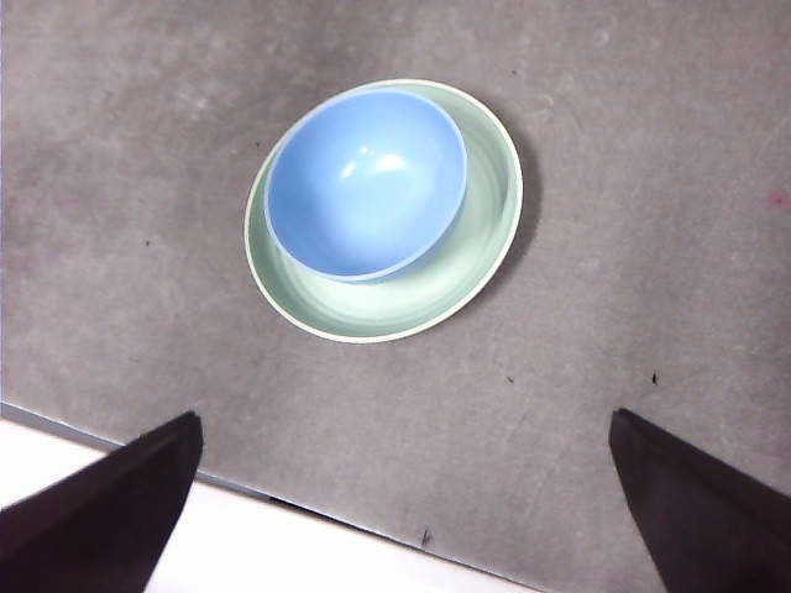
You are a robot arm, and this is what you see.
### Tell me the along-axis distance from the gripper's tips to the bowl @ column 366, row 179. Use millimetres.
322 mm

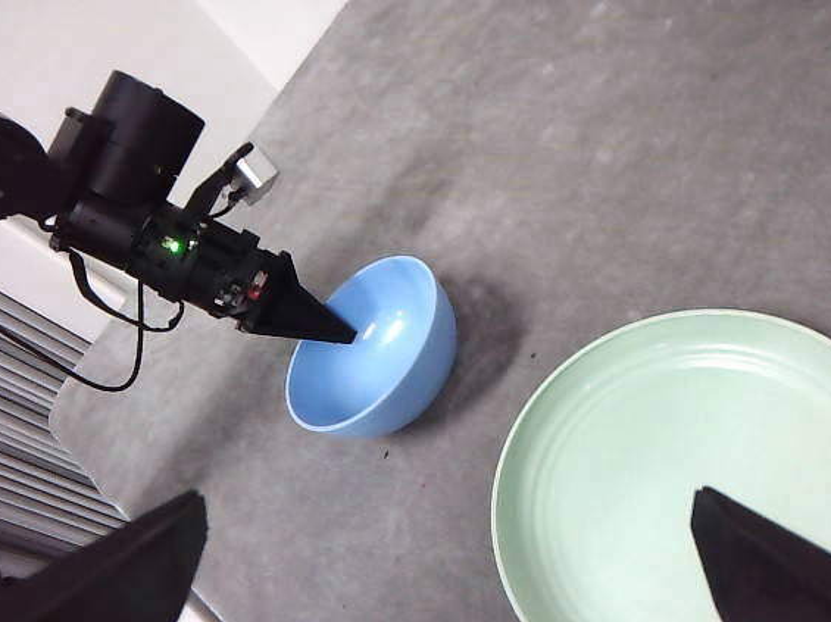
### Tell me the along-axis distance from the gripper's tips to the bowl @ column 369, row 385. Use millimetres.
335 mm

